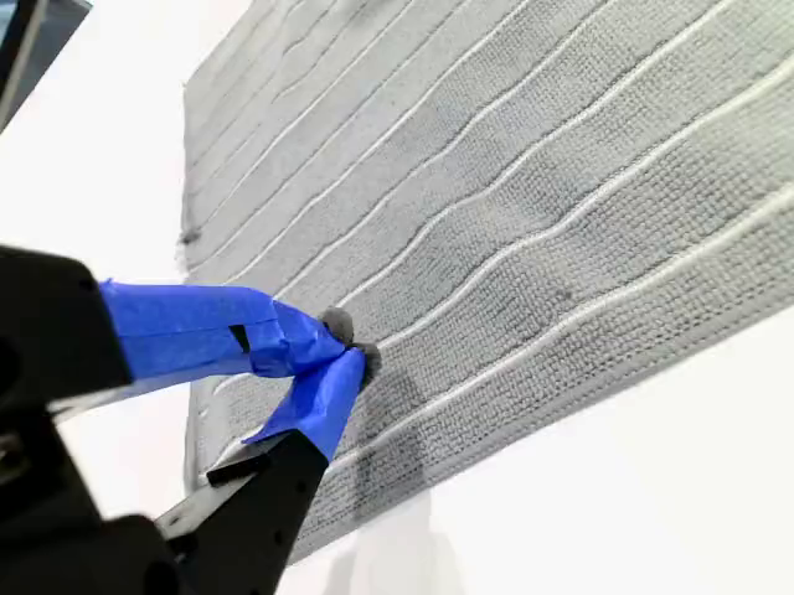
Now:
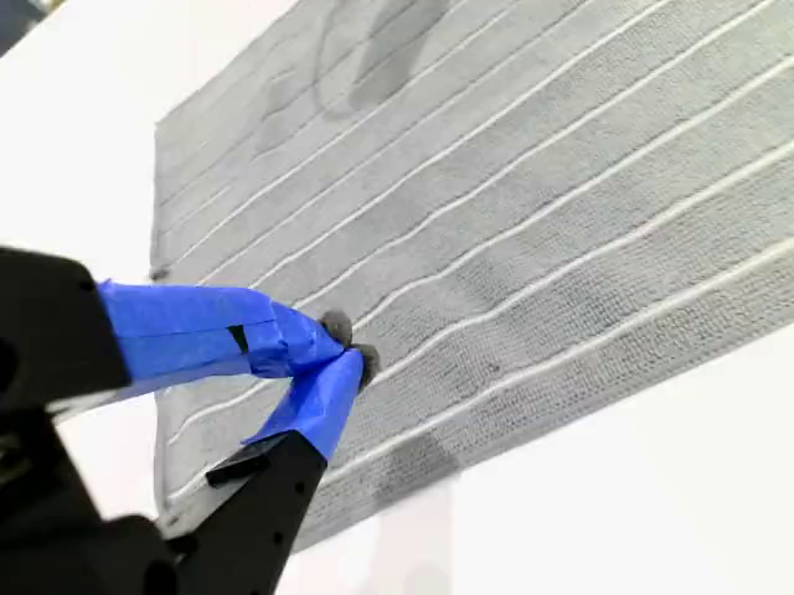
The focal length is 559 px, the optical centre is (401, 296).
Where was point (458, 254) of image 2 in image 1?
[507, 160]
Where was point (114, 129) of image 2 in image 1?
[148, 99]
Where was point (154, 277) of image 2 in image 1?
[185, 241]
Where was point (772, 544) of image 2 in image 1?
out of view
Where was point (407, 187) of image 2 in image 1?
[442, 92]
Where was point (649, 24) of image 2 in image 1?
out of view
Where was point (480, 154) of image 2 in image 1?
[530, 32]
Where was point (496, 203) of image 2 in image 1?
[554, 87]
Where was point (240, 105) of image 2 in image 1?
[262, 46]
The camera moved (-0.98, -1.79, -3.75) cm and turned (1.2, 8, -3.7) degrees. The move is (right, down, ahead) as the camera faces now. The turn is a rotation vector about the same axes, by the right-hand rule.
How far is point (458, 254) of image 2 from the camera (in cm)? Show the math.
Match in image 1: (507, 160)
Lens distortion: small
Corrected for the turn = (507, 160) rotated by (-1.2, -8, 3.7) degrees = (435, 179)
Disparity in y = 179 − 254 = -75 px
Pixels from centre = 179 − 296 = -117 px
Depth = (focal length × move down − pixels from centre × move ahead) / disparity = (559 × (-1.79) − (-117) × (-3.75)) / (-75) = (-1000.61 − 438.75) / (-75) = -1439.36 / (-75) = 19.2 cm
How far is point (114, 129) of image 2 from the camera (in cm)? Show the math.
Match in image 1: (148, 99)
Lens distortion: small
Corrected for the turn = (148, 99) rotated by (-1.2, -8, 3.7) degrees = (64, 78)
Disparity in y = 78 − 129 = -51 px
Pixels from centre = 78 − 296 = -218 px
Depth = (focal length × move down − pixels from centre × move ahead) / disparity = (559 × (-1.79) − (-218) × (-3.75)) / (-51) = (-1000.61 − 817.5) / (-51) = -1818.11 / (-51) = 35.6 cm
